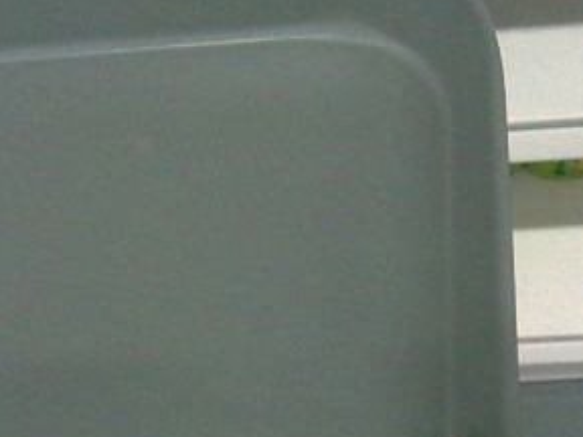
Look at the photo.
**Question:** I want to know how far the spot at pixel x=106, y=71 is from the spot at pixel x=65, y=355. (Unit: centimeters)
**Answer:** 5.8 cm

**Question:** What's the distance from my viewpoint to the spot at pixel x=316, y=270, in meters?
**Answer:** 0.119 m

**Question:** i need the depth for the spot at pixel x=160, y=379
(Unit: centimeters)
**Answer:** 11.7 cm

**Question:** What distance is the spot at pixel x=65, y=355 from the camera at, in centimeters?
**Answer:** 12.4 cm

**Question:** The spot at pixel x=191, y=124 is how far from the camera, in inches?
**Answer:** 5.6 in

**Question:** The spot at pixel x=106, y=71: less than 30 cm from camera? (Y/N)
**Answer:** Y

